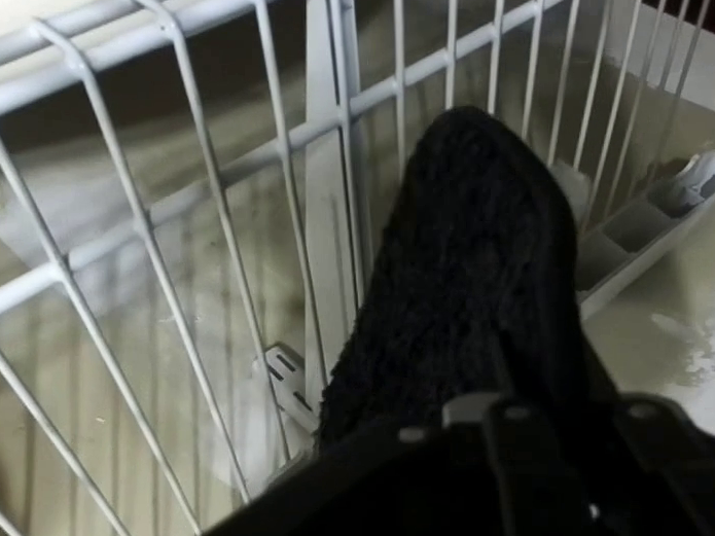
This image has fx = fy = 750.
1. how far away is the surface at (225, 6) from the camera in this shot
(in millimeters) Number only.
201
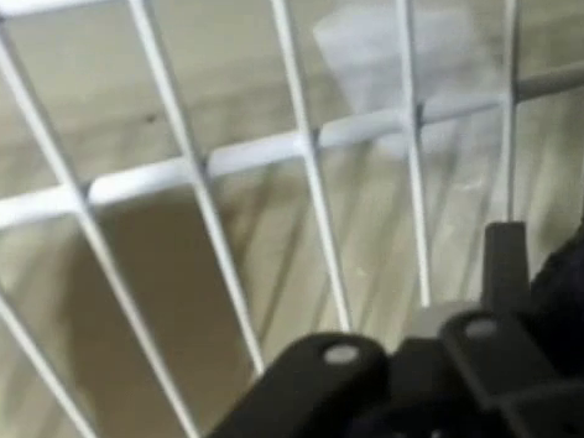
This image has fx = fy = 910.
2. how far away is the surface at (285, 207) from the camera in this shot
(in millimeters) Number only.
577
